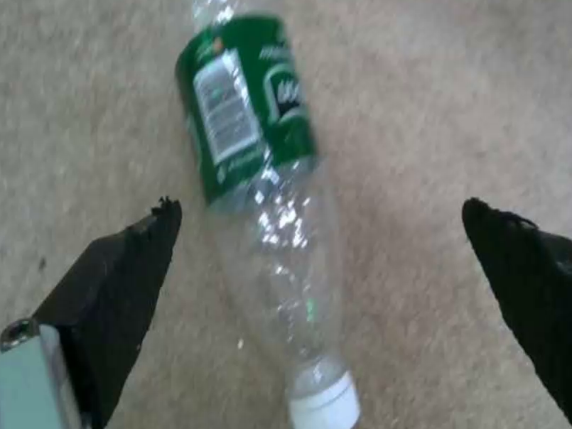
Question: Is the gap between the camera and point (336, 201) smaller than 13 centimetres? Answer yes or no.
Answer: No.

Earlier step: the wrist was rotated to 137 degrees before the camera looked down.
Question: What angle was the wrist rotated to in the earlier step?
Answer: The wrist was rotated to 137 degrees.

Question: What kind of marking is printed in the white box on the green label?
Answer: A barcode

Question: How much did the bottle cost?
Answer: Can't tell from the photo

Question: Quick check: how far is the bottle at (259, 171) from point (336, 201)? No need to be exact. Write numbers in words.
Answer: Eight centimetres.

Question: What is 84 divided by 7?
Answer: 84 divided by 7 is 12.

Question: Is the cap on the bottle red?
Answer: No, the cap is white

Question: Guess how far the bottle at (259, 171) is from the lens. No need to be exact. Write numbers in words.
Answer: Sixteen centimetres.

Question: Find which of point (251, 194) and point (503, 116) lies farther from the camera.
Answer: Point (503, 116).

